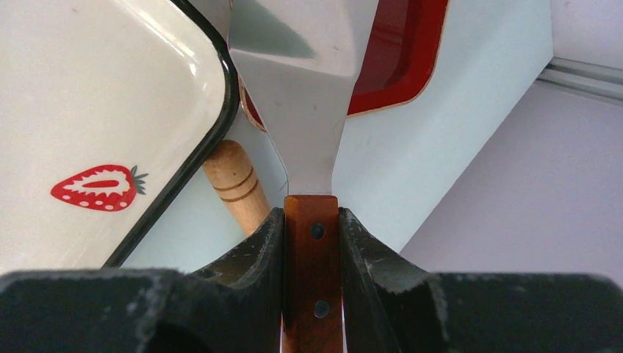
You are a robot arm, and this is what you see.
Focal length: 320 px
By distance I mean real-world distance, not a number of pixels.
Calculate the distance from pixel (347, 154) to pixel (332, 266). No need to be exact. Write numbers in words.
Eighteen centimetres.
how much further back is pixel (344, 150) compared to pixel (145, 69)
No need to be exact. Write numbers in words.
Twelve centimetres.
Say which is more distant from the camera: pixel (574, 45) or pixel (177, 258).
Pixel (574, 45).
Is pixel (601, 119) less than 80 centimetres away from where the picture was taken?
Yes.
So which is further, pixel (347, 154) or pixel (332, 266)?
Pixel (347, 154).
